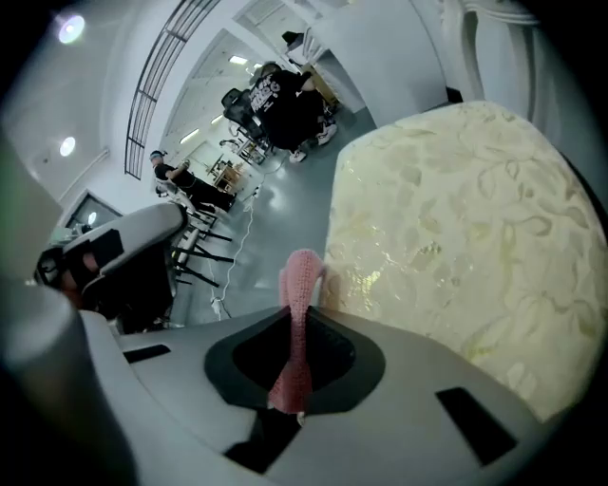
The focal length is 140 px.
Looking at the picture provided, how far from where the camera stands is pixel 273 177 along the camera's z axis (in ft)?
5.328

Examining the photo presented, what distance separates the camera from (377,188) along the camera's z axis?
0.111 meters

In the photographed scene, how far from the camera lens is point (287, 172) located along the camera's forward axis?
4.644 ft

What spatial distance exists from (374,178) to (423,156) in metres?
0.047

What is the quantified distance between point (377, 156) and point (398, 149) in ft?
0.071

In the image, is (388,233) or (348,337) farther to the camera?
(388,233)

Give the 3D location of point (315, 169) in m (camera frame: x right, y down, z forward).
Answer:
(0.109, -0.535, 1.064)

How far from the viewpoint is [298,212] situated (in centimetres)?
96.5

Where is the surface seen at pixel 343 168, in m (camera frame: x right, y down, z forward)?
(0.049, -0.081, 0.156)

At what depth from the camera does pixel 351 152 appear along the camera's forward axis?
156 millimetres

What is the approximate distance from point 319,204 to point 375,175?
75.2 centimetres

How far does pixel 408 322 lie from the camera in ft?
0.234

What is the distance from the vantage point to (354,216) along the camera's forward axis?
4.61 inches

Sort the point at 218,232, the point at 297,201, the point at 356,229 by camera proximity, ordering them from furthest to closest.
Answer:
the point at 218,232 → the point at 297,201 → the point at 356,229

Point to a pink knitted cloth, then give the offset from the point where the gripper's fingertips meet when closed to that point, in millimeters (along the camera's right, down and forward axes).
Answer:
(297, 286), offset (4, -19, -10)

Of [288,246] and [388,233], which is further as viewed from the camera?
[288,246]

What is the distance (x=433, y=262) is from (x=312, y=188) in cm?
98.9

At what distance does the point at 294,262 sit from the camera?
0.341 ft
